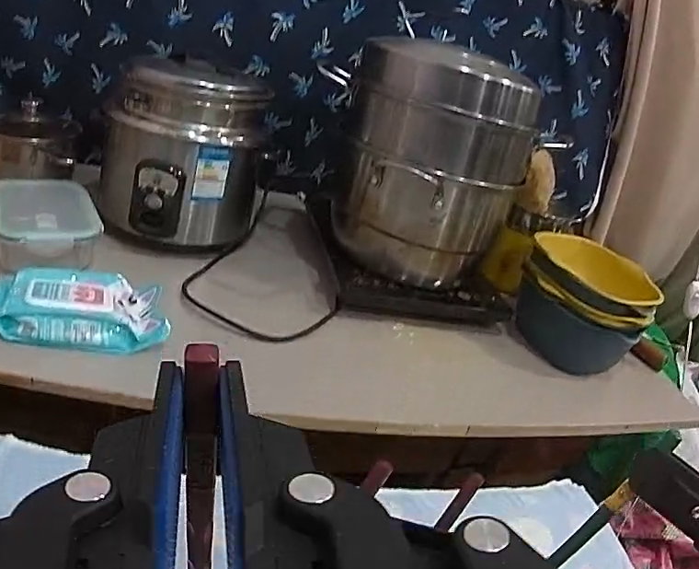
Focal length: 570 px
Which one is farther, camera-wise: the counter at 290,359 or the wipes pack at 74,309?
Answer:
The counter.
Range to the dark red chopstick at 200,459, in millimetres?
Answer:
120 mm.
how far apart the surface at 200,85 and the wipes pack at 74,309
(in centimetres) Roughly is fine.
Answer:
35 cm.
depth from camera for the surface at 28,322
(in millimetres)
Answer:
508 mm.
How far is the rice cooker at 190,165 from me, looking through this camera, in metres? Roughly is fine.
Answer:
0.72 m.
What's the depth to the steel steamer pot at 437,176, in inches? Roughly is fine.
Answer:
28 in.
